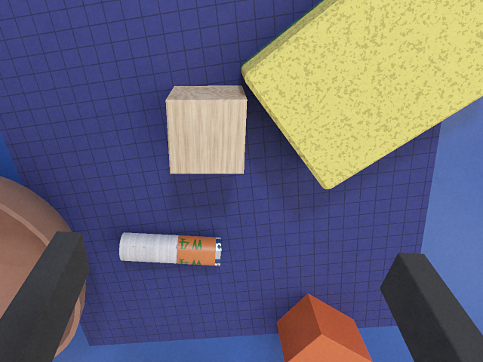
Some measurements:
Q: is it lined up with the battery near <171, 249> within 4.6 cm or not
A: no
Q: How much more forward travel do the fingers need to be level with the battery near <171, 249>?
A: 8.2 cm
